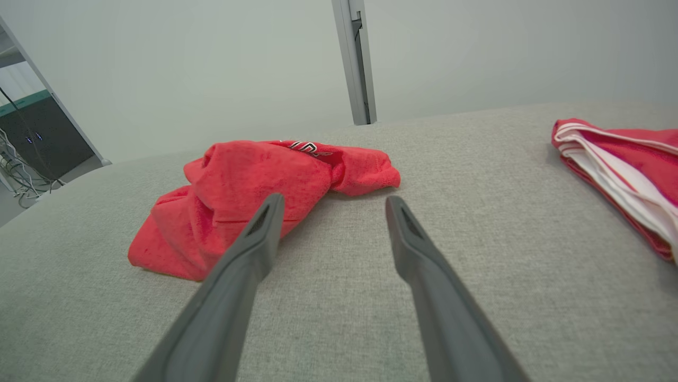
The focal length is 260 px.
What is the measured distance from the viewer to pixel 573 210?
189 millimetres

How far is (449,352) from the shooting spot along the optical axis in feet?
0.180

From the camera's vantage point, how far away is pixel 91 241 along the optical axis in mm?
275

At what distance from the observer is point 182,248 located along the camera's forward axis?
0.604 ft

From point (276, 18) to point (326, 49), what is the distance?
5.20 inches

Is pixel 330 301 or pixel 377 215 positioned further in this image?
pixel 377 215

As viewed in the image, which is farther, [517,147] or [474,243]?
[517,147]

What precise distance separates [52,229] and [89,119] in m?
0.720

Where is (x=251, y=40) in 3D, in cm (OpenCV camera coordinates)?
(-20.9, -36.0, 62.8)

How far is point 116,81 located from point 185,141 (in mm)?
241

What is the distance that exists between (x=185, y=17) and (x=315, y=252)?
71.3 cm

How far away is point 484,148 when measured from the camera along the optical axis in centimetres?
27.8

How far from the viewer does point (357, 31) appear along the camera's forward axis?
1.962 ft

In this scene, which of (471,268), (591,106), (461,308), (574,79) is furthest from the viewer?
(574,79)

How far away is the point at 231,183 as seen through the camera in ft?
0.599

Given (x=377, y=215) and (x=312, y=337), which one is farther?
(x=377, y=215)

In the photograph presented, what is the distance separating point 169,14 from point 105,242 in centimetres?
61.3

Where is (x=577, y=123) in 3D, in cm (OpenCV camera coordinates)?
(21.1, -5.6, 22.2)

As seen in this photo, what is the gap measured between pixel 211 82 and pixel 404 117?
52.9cm

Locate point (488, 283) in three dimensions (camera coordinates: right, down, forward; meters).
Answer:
(0.092, 0.059, 0.157)

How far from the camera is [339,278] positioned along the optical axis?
0.588 feet

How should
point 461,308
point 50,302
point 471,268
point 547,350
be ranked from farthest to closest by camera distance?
point 50,302
point 471,268
point 547,350
point 461,308

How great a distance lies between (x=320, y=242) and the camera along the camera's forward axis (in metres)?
0.209
